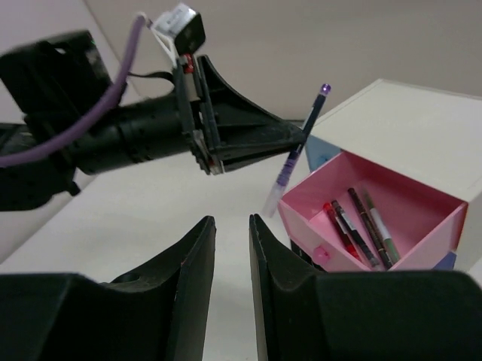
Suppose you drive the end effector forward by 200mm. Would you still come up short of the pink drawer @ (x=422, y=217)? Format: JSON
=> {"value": false}
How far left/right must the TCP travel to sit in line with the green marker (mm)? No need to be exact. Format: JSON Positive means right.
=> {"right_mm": 167}
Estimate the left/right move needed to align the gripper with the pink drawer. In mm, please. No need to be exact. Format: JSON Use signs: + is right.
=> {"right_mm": 218}
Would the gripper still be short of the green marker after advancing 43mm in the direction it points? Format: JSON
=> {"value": true}
